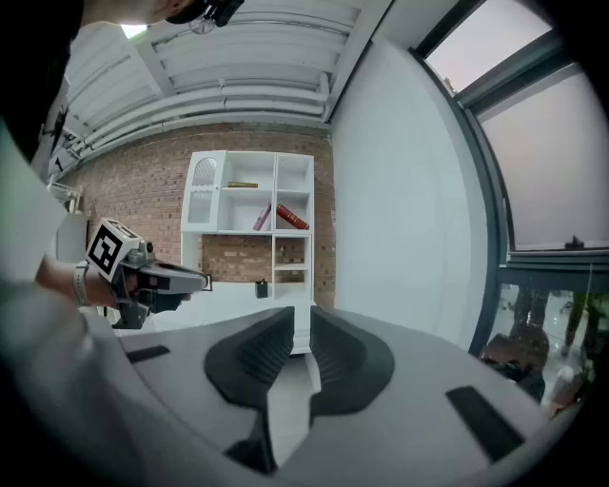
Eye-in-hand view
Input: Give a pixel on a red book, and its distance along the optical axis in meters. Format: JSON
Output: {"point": [292, 218], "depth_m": 1.1}
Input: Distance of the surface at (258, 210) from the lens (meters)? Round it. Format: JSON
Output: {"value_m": 1.2}
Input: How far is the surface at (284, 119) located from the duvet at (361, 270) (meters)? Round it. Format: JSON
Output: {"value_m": null}
